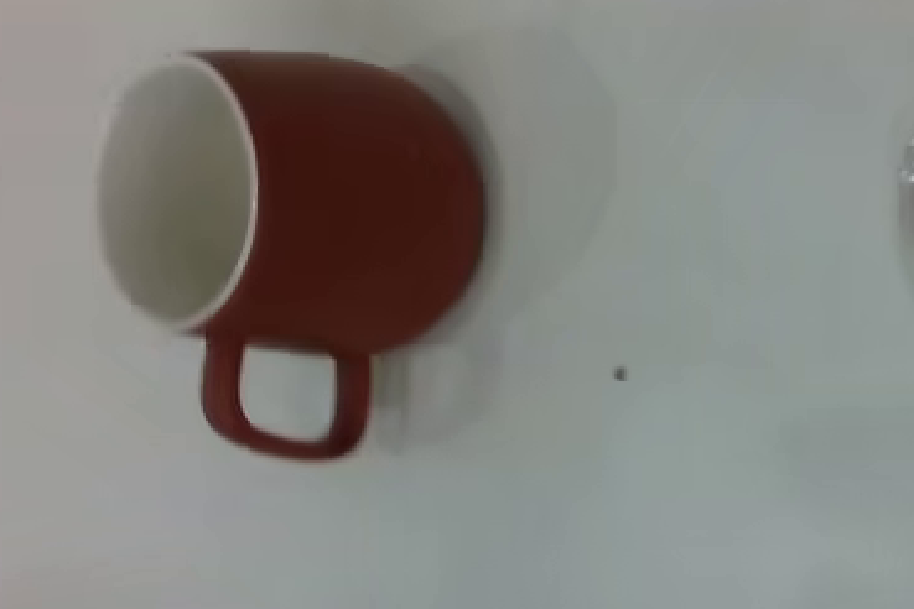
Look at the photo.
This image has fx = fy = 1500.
Confirm or deny: the red cup is wider than 20 cm. No
